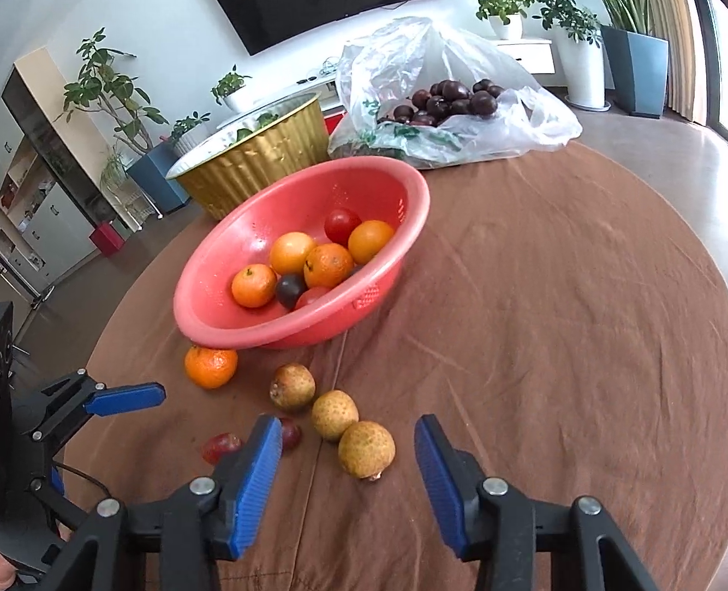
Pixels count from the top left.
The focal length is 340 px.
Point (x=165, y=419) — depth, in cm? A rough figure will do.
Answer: I'd say 22 centimetres.
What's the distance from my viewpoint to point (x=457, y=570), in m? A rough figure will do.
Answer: 0.10 metres or so.
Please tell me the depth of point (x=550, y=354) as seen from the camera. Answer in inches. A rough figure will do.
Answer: The camera is 6 inches from point (x=550, y=354).
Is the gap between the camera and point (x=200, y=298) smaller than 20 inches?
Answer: yep
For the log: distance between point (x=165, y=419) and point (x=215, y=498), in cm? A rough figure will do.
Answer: approx 20 centimetres
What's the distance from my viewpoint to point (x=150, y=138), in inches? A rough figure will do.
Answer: I'd say 77 inches.
